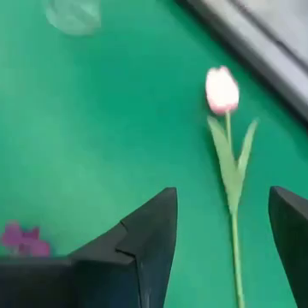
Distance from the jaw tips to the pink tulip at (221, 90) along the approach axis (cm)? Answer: approx. 19.4 cm
